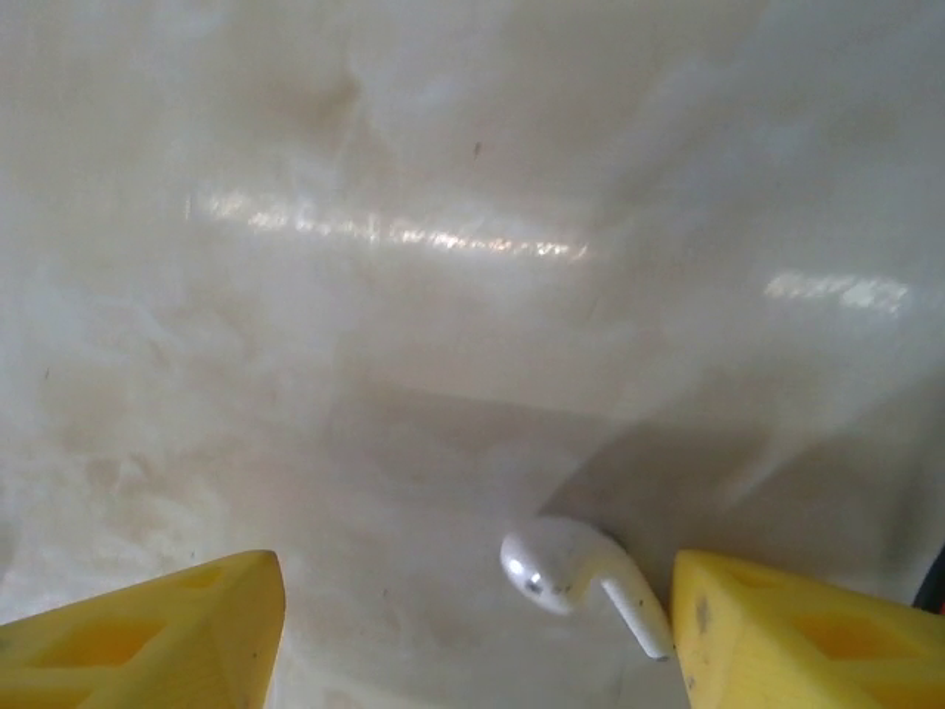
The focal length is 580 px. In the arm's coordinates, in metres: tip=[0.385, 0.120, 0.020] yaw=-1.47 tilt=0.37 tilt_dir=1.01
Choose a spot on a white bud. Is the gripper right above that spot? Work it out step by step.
White bud: at (583, 573)
Spot straight below the gripper: (492, 548)
Error right in the picture: about 0.016 m
Error up in the picture: about 0.001 m
Picture right, in the arm's axes = (cos(yaw), sin(yaw)) = (cos(-1.47), sin(-1.47)) = (0.101, -0.995)
Picture up, in the arm's axes = (-sin(yaw), cos(yaw)) = (0.995, 0.101)
Move = error right * picture right + error up * picture up = 0.016 * (0.101, -0.995) + 0.001 * (0.995, 0.101) = (0.003, -0.016) m
Target = tip + move = (0.385, 0.120) + (0.003, -0.016) = (0.388, 0.104) m
Distance to move = sqrt(0.003^2 + (-0.016)^2) = 0.016 m
Lined up (within 0.02 m)? 0.016 < 0.02, so yes
